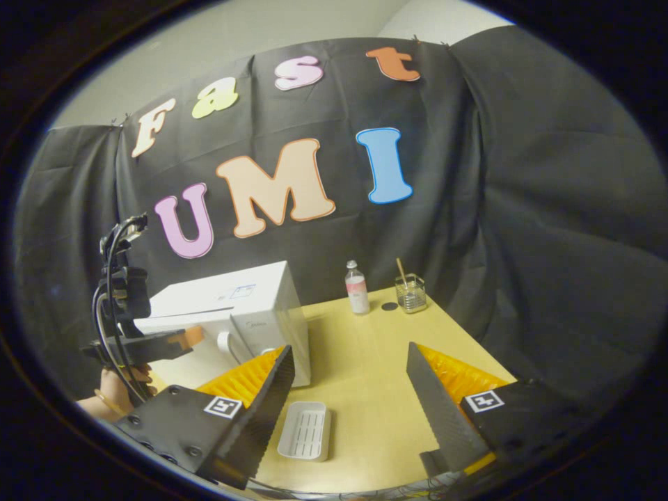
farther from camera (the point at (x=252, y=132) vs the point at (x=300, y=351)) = point at (x=252, y=132)
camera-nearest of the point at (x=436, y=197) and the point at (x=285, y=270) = point at (x=285, y=270)
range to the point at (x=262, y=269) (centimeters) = 57
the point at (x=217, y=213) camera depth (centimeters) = 71
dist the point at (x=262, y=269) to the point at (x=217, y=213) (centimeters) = 34
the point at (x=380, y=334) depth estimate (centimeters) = 57
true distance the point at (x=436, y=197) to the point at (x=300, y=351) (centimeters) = 70
